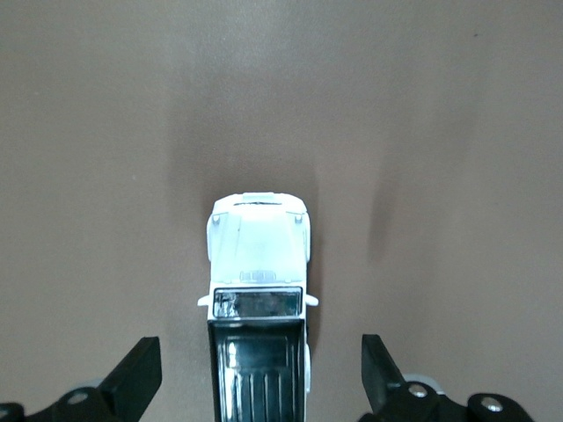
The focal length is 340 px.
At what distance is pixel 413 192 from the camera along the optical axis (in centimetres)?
18.3

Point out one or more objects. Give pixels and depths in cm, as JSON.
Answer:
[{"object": "jeep", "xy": [257, 300], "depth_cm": 15.4}]

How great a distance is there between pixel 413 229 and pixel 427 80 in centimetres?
7.7

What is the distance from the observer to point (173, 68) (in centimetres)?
17.1

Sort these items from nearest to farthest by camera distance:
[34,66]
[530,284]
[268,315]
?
1. [268,315]
2. [34,66]
3. [530,284]

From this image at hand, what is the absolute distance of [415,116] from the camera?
6.88 inches

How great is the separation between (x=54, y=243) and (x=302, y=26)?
17.7cm

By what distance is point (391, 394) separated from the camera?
10.6cm

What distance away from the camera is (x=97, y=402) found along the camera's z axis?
102 millimetres

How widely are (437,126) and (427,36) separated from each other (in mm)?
44

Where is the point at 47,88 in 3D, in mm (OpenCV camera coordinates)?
(-121, -65, 173)

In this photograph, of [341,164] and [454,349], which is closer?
[341,164]

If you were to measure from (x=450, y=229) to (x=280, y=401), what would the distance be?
126 millimetres

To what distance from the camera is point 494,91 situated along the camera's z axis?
0.564 ft

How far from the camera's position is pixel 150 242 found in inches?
7.47

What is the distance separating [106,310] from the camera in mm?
199

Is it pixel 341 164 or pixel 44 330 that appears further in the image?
pixel 44 330

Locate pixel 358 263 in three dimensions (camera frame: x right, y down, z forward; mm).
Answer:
(42, 27, 192)
